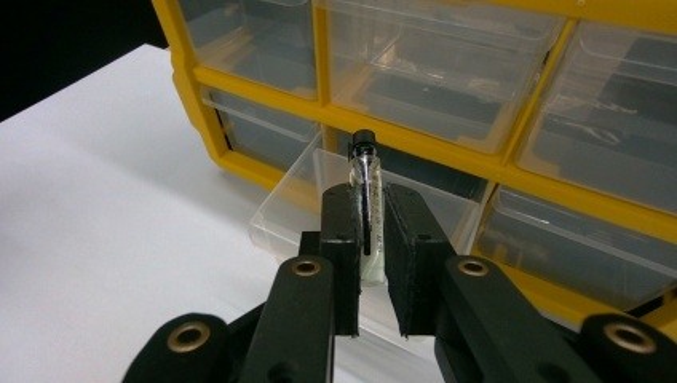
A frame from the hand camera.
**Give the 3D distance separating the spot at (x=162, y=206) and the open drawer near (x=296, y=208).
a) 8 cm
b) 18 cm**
b

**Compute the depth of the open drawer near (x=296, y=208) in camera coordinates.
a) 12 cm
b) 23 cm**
b

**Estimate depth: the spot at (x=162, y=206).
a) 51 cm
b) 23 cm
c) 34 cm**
c

